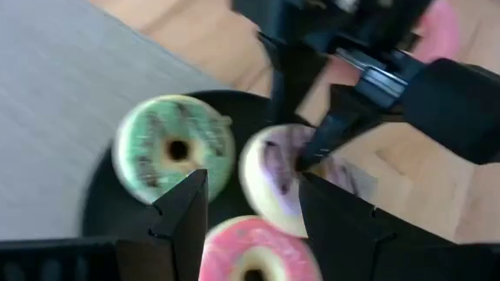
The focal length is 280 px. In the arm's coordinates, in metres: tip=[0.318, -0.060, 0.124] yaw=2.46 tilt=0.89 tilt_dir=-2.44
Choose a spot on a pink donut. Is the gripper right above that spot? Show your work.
Pink donut: at (250, 253)
Spot straight below the gripper: (221, 224)
Error right in the image ≈ 0.018 m
Error up in the image ≈ -0.016 m
Image right, in the arm's axes = (cos(yaw), sin(yaw)) = (cos(2.46), sin(2.46)) = (-0.777, 0.630)
Image up, in the arm's axes = (-sin(yaw), cos(yaw)) = (-0.630, -0.777)
Move = error right × image right + error up × image up = 0.018 × (-0.777, 0.630) + (-0.016) × (-0.630, -0.777) = (-0.004, 0.024) m
Target = tip + move = (0.318, -0.060) + (-0.004, 0.024) = (0.314, -0.036) m
Length of the move = √((-0.004)² + 0.024²) = 0.024 m
Lined up (within 0.02 m)? 0.024 ≥ 0.02, so no
